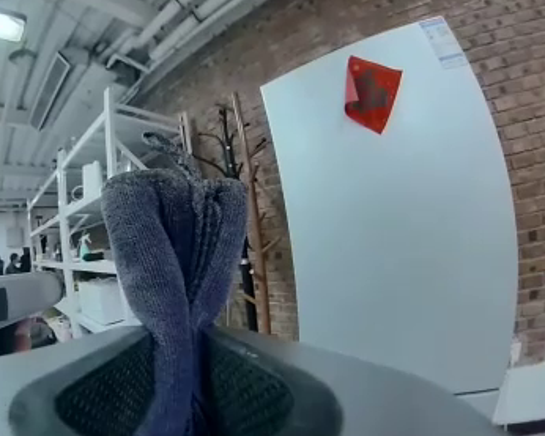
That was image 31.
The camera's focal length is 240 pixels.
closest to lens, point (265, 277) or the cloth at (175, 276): cloth at (175, 276)
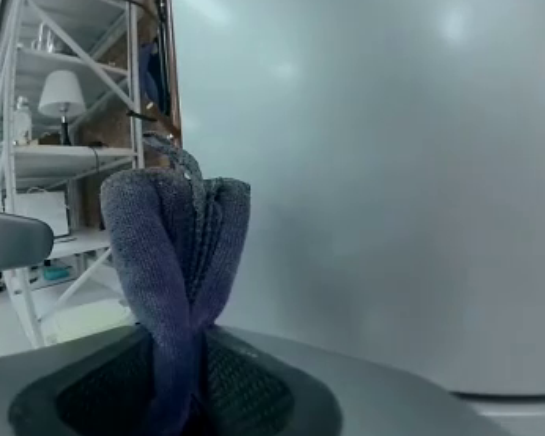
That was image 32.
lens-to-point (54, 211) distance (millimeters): 859
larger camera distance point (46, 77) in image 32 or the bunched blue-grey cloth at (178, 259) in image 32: point (46, 77) in image 32
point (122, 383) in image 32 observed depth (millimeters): 64
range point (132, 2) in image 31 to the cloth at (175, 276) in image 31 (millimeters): 2008
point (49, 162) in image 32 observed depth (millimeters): 727
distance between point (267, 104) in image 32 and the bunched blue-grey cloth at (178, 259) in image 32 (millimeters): 109
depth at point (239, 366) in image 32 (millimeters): 78
